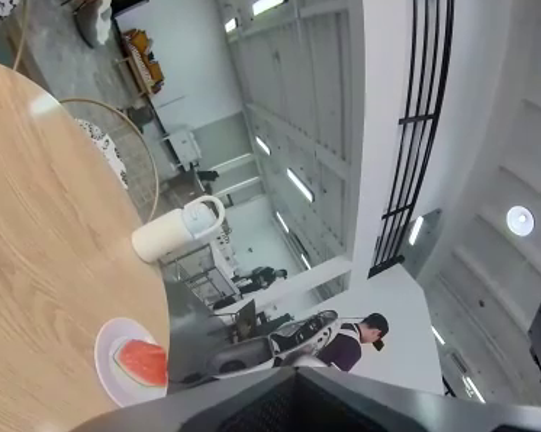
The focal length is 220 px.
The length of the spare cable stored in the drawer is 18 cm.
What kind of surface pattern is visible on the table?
The table has a light wood-grain pattern.
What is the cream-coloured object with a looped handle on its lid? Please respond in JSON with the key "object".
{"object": "bottle"}
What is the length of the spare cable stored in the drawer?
18 cm
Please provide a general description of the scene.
The photo shows a large indoor space with a high ceiling and bright lights, seen at a tilted angle. A table with a few items on it is on the left, and a person wearing a cap is visible near the bottom right.
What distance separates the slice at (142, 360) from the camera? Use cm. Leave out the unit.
24
